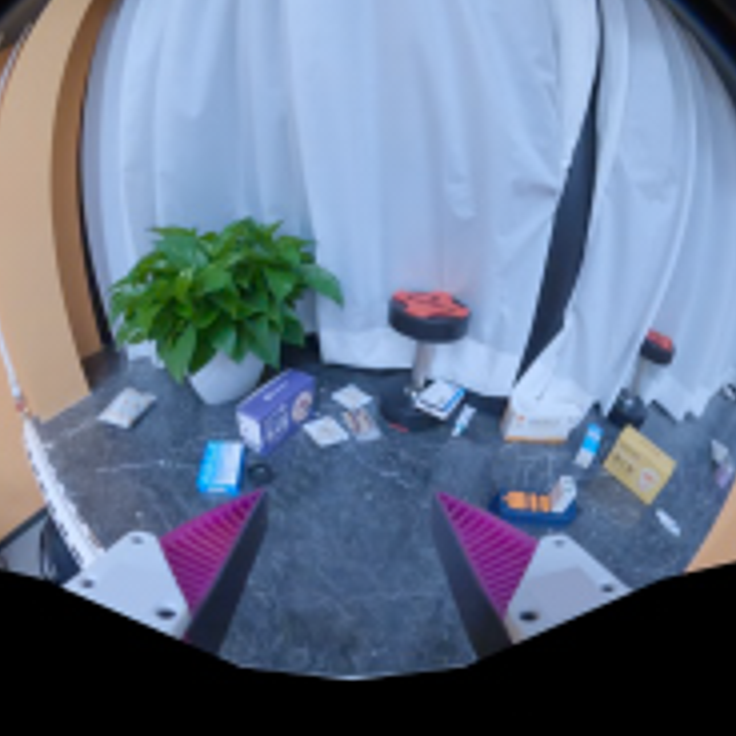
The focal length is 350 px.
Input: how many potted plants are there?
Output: just one
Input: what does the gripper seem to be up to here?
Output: It looks set to pick up or sort the small items scattered on the surface.
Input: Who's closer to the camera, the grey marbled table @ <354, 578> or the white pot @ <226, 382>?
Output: grey marbled table
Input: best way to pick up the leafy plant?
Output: grip the pot, not the leaves
